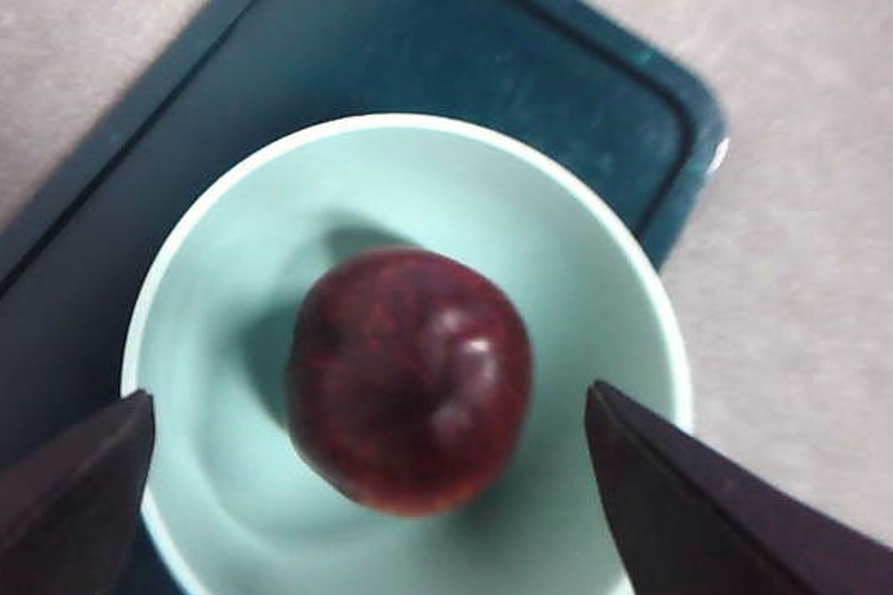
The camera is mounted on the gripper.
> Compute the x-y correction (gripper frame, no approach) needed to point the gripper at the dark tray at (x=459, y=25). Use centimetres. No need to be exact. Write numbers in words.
right by three centimetres, then up by four centimetres
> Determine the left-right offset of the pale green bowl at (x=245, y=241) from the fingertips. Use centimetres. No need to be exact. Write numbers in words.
left by three centimetres
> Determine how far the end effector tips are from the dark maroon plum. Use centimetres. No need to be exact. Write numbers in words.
four centimetres
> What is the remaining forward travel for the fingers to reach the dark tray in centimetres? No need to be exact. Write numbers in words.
sixteen centimetres
